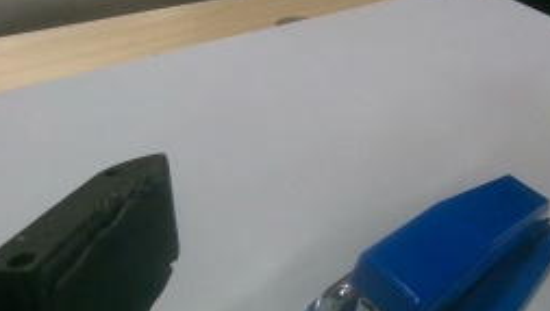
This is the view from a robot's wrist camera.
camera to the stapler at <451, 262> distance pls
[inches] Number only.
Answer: 5.3
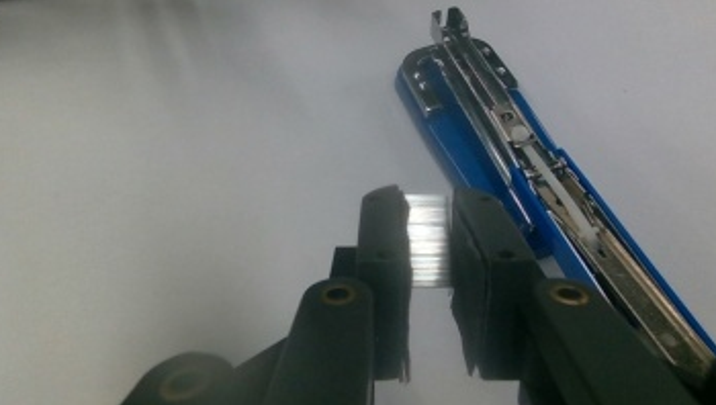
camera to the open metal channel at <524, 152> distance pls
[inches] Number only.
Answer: 7.2
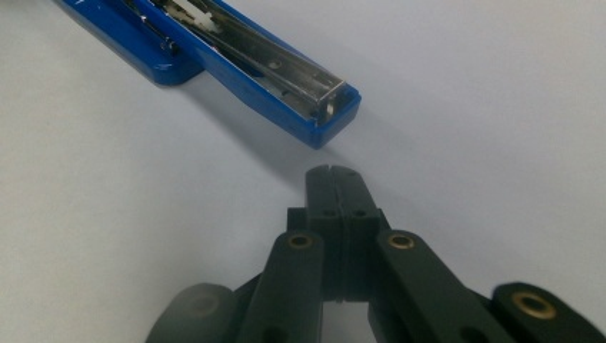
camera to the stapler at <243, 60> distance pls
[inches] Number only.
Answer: 4.5
